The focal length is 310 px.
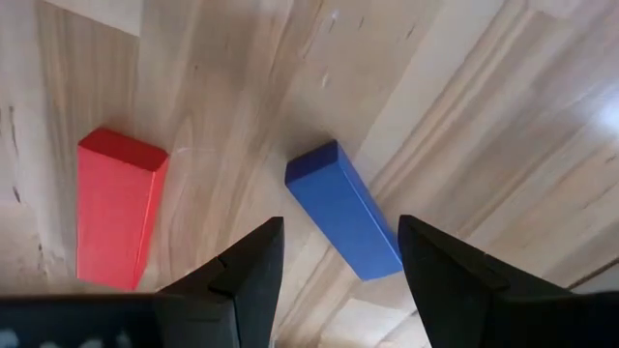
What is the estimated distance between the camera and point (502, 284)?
0.06 m

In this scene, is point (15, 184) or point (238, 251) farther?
point (15, 184)

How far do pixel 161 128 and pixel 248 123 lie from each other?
0.04 meters

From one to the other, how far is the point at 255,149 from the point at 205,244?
7.2 cm

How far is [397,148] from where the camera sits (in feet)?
0.44

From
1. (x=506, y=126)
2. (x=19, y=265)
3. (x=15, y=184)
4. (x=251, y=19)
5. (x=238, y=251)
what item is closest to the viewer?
(x=238, y=251)

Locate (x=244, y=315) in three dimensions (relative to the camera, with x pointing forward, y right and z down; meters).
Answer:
(0.065, -0.015, 0.029)

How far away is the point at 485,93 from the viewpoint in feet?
0.39

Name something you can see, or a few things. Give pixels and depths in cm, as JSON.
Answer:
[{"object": "red bar", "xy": [115, 209], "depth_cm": 13.3}, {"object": "purple bar", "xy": [344, 222], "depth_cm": 13.4}]

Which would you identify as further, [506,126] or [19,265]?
[19,265]

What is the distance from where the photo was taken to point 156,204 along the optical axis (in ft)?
0.48

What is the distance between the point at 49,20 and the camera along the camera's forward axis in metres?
0.10

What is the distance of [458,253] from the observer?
0.07 metres

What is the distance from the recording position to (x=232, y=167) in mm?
140

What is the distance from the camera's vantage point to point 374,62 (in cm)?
11.1

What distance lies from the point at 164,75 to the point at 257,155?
0.152 feet

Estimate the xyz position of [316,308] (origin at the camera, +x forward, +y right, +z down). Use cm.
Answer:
(21.4, 0.1, 9.1)
